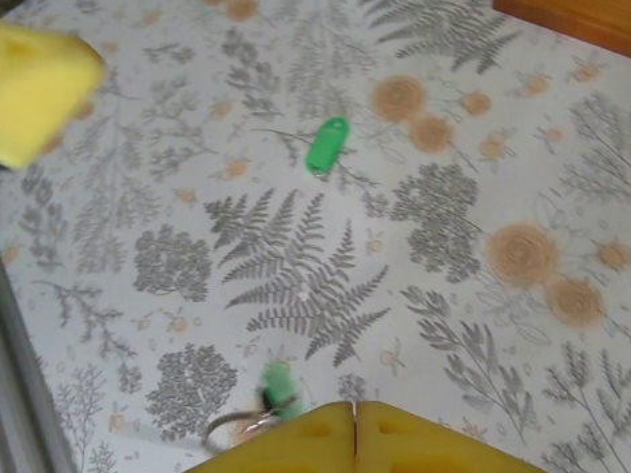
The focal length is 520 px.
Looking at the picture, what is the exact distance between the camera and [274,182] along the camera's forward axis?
38.4 centimetres

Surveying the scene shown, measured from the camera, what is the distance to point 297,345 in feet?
1.098

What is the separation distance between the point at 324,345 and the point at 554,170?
18.7 cm

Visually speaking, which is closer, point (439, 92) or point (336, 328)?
point (336, 328)

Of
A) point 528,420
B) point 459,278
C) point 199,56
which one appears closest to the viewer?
point 528,420

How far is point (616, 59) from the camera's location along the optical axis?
34.7 centimetres

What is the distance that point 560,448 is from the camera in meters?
0.274

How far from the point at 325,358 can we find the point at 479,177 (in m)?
0.156

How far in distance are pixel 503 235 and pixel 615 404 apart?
11.4 cm

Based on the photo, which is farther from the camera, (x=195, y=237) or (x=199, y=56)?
(x=199, y=56)

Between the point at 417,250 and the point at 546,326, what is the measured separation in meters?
0.090

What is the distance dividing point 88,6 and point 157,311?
0.331m

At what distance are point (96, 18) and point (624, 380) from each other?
1.731 ft

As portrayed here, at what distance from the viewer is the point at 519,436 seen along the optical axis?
282 millimetres

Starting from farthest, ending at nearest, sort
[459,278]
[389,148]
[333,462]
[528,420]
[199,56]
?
[199,56] → [389,148] → [459,278] → [528,420] → [333,462]

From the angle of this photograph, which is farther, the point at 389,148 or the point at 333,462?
the point at 389,148

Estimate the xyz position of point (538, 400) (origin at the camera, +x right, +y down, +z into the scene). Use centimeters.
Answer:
(12.5, 9.2, 28.5)

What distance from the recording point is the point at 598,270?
301 millimetres

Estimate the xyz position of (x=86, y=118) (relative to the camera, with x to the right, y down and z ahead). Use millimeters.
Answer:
(-197, -102, 458)

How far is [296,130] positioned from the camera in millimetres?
396

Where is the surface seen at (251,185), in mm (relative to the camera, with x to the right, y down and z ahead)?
(-46, -38, 388)

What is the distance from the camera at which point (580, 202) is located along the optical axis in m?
0.319

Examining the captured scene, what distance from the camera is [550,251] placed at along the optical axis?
0.313 meters
